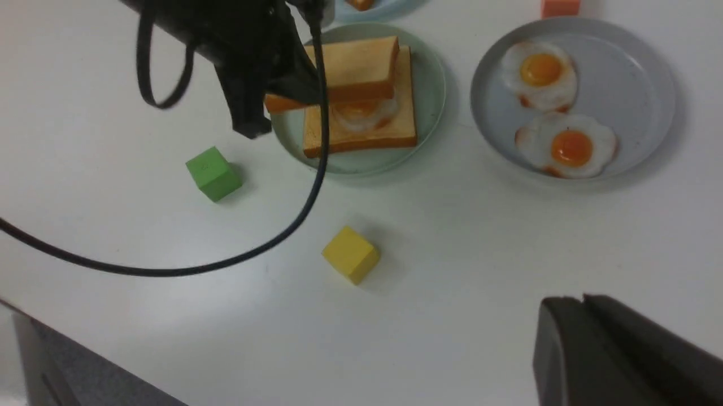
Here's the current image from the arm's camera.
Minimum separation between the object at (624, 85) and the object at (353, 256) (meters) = 0.157 metres
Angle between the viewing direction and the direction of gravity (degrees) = 26 deg
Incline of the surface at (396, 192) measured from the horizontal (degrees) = 0 deg
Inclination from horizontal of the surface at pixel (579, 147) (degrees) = 5 deg
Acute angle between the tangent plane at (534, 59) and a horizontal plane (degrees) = 8 deg
